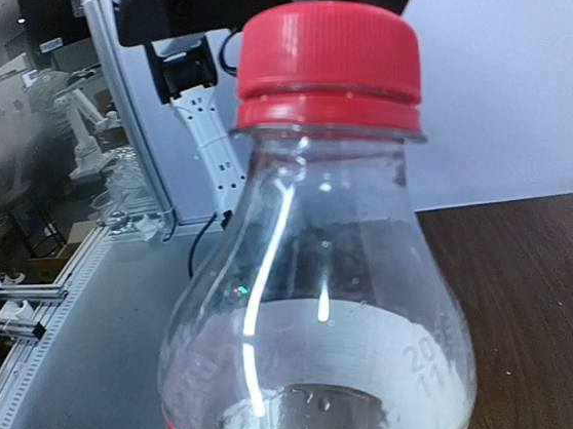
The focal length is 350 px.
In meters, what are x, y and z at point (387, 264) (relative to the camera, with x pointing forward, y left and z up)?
(0.063, -0.019, -0.009)

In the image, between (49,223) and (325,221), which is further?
(49,223)

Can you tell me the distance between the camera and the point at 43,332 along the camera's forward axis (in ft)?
1.825

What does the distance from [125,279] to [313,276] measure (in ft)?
2.257

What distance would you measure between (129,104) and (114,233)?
34.8 centimetres

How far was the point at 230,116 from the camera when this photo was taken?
62.6 cm

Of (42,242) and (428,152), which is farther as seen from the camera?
(42,242)

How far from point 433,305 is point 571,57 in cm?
75.0

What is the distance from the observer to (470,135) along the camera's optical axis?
0.599 metres

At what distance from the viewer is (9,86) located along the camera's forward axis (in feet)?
8.521

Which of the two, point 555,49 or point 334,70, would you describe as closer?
point 334,70

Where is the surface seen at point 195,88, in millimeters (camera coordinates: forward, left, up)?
(460, 129, 177)

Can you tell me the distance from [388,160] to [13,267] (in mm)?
2964

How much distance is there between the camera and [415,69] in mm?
60

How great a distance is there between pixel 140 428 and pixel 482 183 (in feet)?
2.470

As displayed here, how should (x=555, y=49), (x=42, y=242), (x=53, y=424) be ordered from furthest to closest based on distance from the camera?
(x=42, y=242) → (x=555, y=49) → (x=53, y=424)

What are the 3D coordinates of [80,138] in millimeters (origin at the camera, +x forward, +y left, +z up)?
(1127, 769, 289)

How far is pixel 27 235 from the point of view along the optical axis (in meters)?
2.415

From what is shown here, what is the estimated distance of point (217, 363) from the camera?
2.34 inches

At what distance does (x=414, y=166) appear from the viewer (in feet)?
2.125

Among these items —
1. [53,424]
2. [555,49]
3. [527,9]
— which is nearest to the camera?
[53,424]

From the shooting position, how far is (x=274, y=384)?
55mm

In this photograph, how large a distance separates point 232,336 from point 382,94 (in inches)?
2.01
